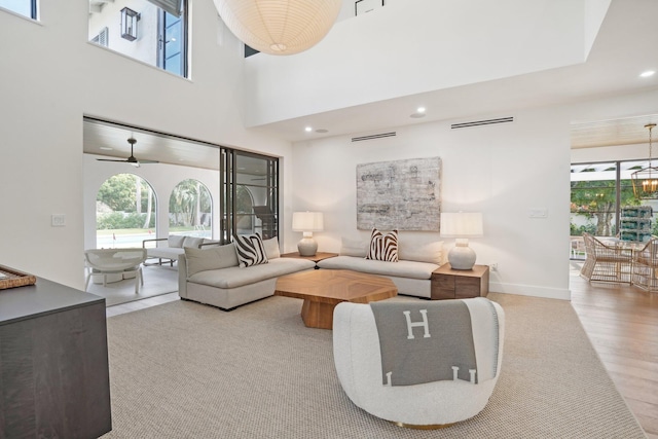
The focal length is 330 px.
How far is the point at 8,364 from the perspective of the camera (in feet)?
3.38

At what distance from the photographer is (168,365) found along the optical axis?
2.51 meters

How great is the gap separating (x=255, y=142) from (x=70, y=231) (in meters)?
3.02

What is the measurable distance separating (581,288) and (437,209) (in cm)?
255

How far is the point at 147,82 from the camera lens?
4090 millimetres

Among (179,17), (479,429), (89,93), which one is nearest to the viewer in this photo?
(479,429)

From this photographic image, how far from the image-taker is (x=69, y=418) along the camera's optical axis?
46.1 inches

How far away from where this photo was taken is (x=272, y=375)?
235cm

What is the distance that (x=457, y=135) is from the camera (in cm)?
491

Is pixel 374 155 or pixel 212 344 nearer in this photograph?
pixel 212 344

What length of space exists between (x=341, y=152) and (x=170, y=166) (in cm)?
556

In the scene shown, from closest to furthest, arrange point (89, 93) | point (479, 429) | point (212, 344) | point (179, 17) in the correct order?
point (479, 429), point (212, 344), point (89, 93), point (179, 17)

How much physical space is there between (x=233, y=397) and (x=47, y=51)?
379 cm

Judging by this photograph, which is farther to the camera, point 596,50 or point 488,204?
point 488,204

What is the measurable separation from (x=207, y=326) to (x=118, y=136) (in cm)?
406

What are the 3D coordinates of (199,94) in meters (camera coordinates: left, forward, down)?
(1.87, 4.70, -1.81)

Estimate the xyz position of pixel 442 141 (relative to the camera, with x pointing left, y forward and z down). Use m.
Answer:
(-1.75, 5.02, -1.21)

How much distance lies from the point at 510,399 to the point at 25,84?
486 centimetres

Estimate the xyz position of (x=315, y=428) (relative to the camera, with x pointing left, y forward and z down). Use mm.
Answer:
(75, 1769, 1134)

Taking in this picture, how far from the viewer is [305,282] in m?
3.47

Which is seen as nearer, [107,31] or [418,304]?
[418,304]

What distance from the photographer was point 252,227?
19.1ft

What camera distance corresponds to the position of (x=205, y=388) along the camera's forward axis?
2.18 m
